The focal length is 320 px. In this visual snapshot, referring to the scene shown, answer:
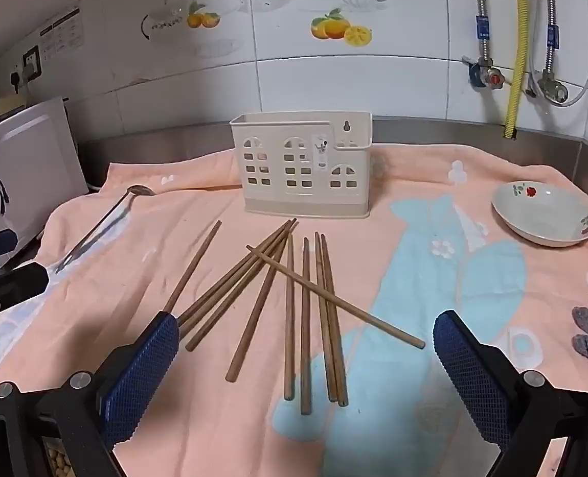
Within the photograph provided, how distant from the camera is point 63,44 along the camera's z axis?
0.487 m

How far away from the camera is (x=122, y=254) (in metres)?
0.414

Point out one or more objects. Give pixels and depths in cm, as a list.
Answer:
- small white dish [542,215]: 38.6 cm
- holder [304,165]: 41.8 cm
- chopsticks [304,313]: 30.3 cm

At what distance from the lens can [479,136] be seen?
45.5 centimetres

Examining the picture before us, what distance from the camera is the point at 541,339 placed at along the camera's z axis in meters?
0.227

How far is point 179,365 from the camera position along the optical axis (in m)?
0.260

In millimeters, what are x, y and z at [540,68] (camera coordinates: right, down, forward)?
(420, -288, 353)

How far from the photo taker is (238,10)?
43.1 cm

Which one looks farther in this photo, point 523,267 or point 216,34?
point 216,34

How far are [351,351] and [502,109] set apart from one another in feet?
1.612

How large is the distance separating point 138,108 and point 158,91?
0.219ft

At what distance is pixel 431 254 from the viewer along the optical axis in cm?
36.6

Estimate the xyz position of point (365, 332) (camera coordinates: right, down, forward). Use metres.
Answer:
(0.066, 0.089, 0.280)

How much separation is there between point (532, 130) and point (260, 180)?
501 millimetres

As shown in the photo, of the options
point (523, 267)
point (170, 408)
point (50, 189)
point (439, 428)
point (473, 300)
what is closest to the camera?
point (439, 428)

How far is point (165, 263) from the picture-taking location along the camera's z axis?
0.389 m

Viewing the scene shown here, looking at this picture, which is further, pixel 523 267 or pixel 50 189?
pixel 50 189

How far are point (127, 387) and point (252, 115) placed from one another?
1.508 feet
